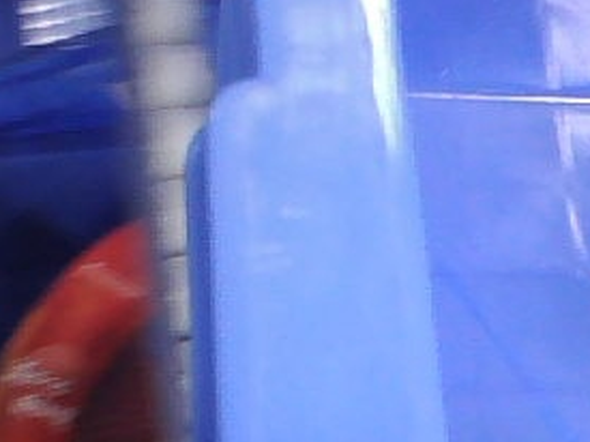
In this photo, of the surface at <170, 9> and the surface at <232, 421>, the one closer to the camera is the surface at <232, 421>.
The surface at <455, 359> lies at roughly 29 cm from the camera.
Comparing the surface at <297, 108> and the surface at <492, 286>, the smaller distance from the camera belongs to the surface at <297, 108>.
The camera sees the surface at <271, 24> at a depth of 10 cm.
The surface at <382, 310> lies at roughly 9 cm from the camera.
